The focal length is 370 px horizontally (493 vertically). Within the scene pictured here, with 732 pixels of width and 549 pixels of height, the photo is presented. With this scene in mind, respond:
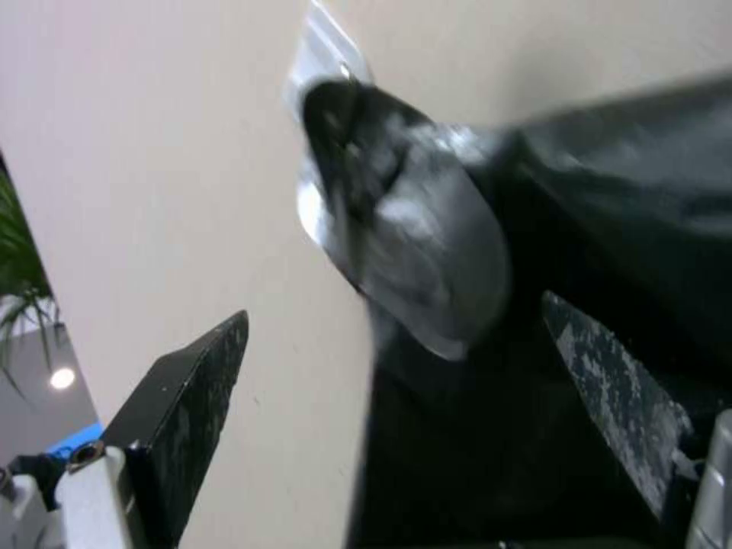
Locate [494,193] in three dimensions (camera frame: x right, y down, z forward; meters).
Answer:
(0.042, -0.021, 0.120)

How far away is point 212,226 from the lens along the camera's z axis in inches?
10.76

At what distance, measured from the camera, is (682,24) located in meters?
0.104

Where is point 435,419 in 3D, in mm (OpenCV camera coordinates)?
(32, 49, 171)

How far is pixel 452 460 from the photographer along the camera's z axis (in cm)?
16.9

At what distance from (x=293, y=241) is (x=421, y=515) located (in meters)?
0.130

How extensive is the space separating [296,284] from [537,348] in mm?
137

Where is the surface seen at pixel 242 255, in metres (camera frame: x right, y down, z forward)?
(-0.083, -0.012, 0.254)

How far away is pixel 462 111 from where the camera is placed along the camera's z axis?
0.145m

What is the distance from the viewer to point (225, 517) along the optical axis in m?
0.337

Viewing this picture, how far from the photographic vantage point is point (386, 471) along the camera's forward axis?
7.70 inches

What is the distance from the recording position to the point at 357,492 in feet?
0.710

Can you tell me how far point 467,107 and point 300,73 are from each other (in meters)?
0.096

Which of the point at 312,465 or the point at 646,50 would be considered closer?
the point at 646,50

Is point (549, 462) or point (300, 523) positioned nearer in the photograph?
point (549, 462)

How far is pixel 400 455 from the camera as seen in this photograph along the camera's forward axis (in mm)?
188

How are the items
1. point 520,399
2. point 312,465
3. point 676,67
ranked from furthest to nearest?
1. point 312,465
2. point 520,399
3. point 676,67

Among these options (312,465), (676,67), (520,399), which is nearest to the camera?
(676,67)

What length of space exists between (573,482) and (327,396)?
13.1 cm

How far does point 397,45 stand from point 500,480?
14.5cm

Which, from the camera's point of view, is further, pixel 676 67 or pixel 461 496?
pixel 461 496

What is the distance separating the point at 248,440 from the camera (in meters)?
0.288

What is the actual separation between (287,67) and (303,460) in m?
0.183
